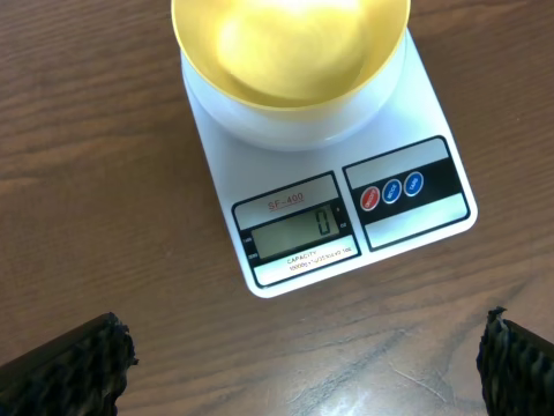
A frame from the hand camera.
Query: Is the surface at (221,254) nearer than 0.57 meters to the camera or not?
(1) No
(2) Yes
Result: 2
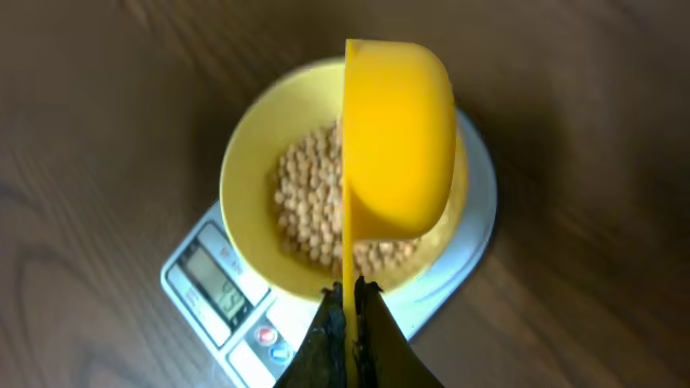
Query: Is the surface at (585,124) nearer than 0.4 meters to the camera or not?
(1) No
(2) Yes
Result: 2
